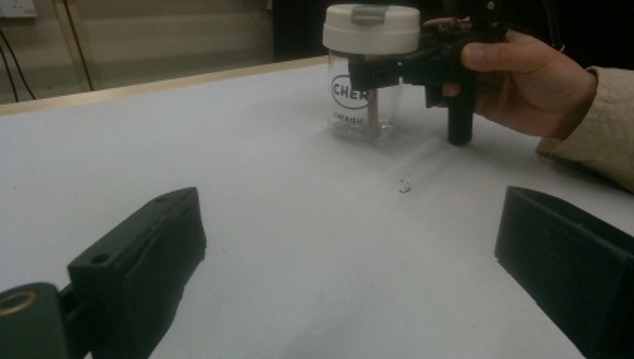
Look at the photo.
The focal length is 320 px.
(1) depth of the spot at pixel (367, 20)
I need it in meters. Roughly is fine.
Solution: Roughly 0.25 meters.
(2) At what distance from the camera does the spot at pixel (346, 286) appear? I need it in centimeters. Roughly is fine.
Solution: That's 18 centimeters.
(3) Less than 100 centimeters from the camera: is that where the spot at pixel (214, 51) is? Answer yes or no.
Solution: No.
